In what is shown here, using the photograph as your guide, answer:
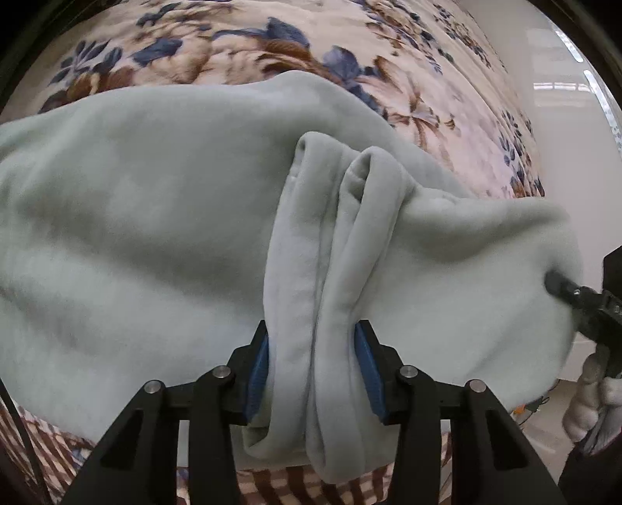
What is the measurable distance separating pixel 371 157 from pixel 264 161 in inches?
2.11

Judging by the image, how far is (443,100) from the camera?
0.202 m

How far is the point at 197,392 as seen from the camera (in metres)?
0.063

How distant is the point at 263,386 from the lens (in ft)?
0.286

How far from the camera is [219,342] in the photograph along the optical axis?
0.104 m

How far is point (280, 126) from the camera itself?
0.107m

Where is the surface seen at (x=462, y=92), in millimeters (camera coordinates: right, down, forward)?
(215, -240, 221)

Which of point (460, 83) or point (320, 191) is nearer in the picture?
point (320, 191)

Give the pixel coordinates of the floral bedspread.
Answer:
[273,43]

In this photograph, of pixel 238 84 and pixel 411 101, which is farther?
pixel 411 101

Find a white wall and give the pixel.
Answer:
[560, 128]

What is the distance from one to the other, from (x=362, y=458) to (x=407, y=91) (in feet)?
0.969

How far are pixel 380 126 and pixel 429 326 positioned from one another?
132 mm

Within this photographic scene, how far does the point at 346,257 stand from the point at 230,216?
5.7 centimetres

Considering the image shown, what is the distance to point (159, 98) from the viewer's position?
0.273ft

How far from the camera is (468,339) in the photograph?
126 mm

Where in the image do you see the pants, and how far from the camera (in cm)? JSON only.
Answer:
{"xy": [136, 234], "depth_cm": 8.9}

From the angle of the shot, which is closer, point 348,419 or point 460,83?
point 348,419

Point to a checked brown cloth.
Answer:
[50, 439]

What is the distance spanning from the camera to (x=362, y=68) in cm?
16.7

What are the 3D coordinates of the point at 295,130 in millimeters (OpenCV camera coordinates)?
(-8, -68, 110)
